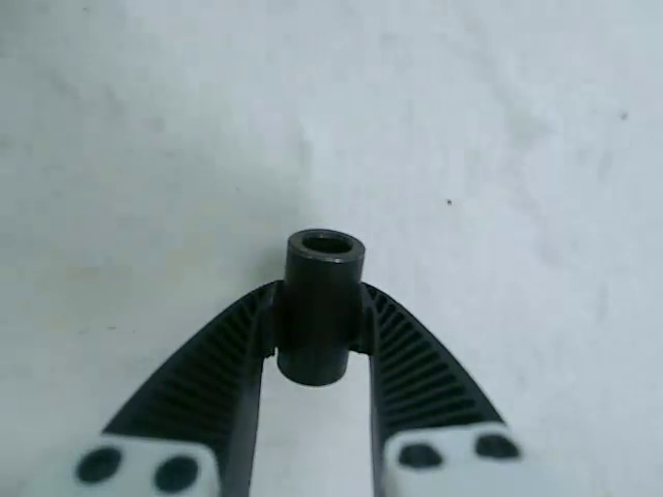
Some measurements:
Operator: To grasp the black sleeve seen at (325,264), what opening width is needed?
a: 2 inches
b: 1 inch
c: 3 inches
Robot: b
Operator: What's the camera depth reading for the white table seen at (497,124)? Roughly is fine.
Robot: 5 inches
